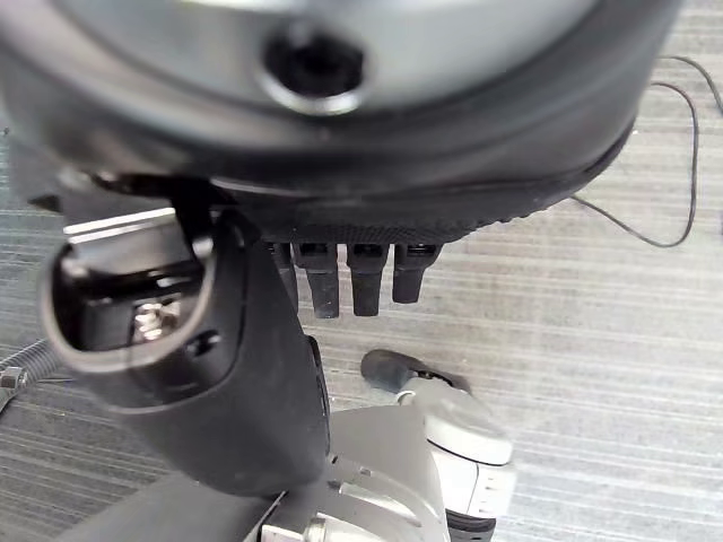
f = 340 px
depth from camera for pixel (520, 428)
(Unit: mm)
560 mm
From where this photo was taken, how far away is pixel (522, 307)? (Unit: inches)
22.1 in
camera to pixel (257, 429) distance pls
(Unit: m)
0.067 m
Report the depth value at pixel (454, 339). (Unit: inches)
22.7 in
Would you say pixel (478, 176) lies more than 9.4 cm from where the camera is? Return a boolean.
false
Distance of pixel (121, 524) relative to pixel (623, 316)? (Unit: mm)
656 mm
